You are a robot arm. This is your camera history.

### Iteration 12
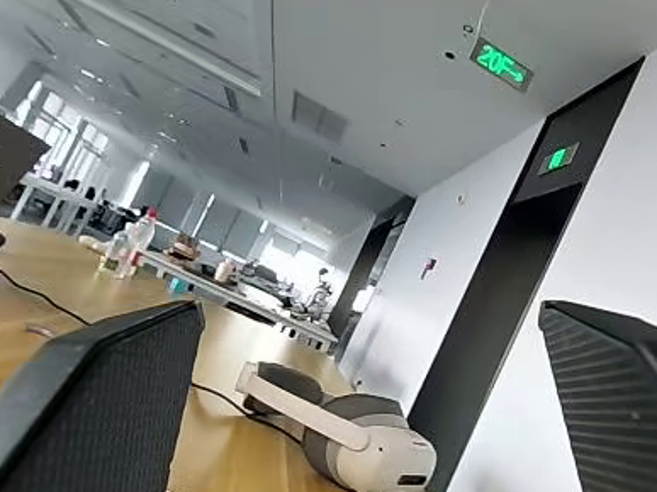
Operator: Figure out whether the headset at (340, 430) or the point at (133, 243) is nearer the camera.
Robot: the headset at (340, 430)
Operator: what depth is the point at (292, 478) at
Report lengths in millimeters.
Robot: 542 millimeters
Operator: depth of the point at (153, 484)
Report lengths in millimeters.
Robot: 87 millimeters

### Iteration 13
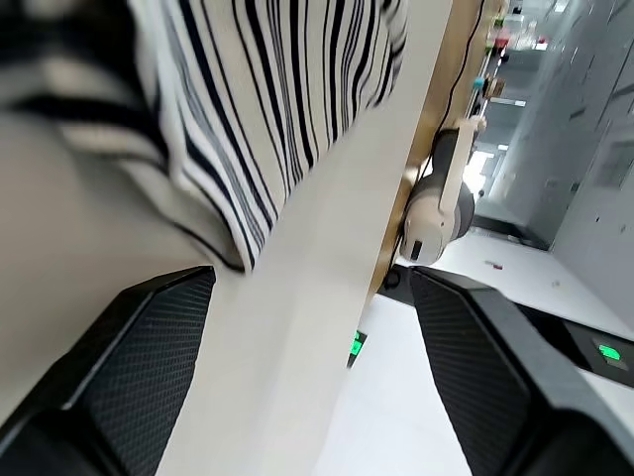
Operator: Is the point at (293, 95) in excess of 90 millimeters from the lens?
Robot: yes
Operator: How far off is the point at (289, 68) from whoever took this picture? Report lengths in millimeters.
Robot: 112 millimeters
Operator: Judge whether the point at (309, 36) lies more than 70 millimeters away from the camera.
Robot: yes

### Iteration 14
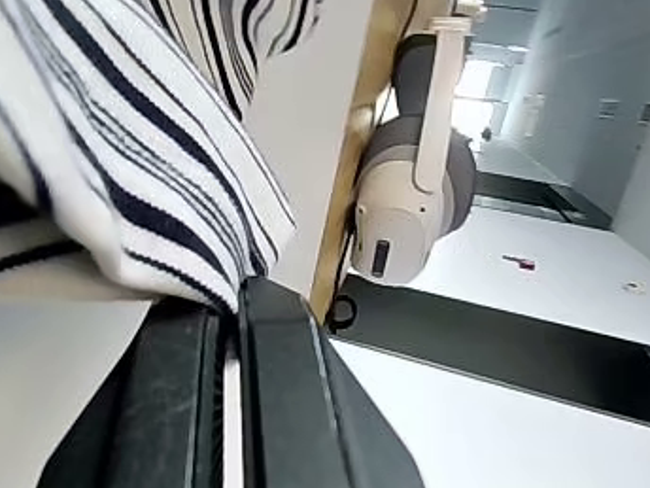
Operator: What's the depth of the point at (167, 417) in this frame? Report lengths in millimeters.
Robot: 62 millimeters

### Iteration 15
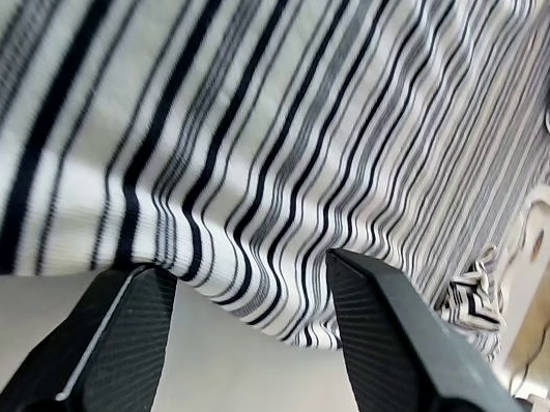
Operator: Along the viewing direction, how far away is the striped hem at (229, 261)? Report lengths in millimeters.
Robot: 102 millimeters
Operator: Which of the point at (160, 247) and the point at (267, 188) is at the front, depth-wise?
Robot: the point at (160, 247)
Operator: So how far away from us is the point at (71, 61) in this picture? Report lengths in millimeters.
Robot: 69 millimeters

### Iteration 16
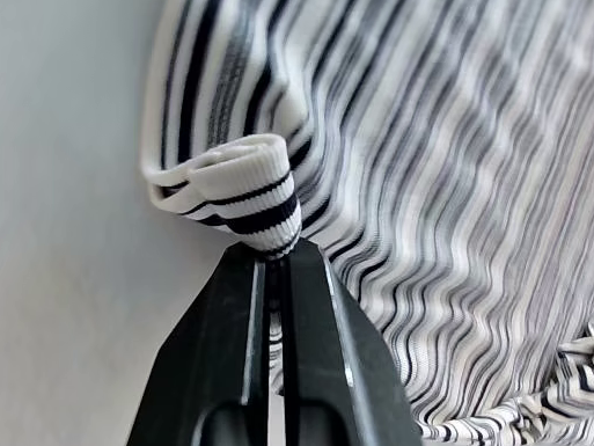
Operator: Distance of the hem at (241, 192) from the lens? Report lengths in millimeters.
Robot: 68 millimeters
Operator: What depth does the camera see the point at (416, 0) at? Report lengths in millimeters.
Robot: 118 millimeters
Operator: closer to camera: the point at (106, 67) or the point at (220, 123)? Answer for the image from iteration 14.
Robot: the point at (106, 67)
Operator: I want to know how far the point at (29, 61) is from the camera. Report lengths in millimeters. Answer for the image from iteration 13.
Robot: 52 millimeters
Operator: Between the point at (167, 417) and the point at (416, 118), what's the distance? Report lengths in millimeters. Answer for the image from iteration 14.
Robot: 529 millimeters
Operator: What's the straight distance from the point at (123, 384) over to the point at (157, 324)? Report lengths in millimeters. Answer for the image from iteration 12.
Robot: 13 millimeters
